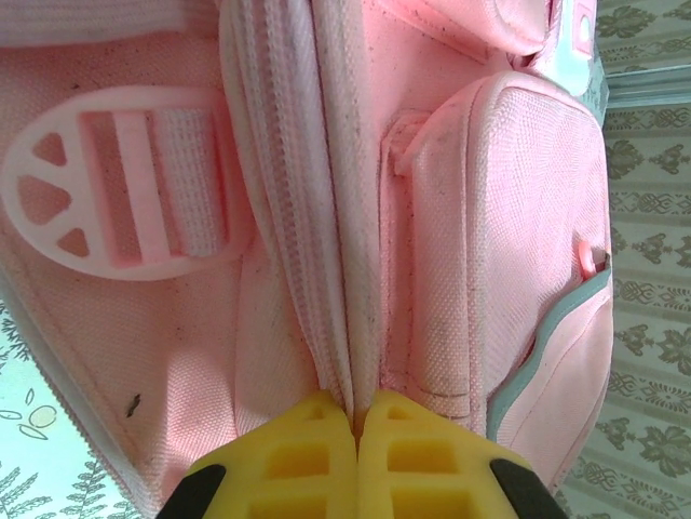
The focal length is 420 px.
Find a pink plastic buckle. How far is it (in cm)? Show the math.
Position in the image: (80, 177)
Opposite edges: (100, 91), (143, 279)
Size in the image = √((143 - 100)² + (279 - 91)²) = 193 px
Physical size ≈ 3.8 cm
Depth = focal length · physical size / size in the image = 420 · 3.8 / 193 = 8.3 cm
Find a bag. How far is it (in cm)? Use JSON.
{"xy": [343, 197], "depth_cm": 7.7}
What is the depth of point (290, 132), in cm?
7.3
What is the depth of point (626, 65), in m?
0.641
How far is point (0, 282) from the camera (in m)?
0.081
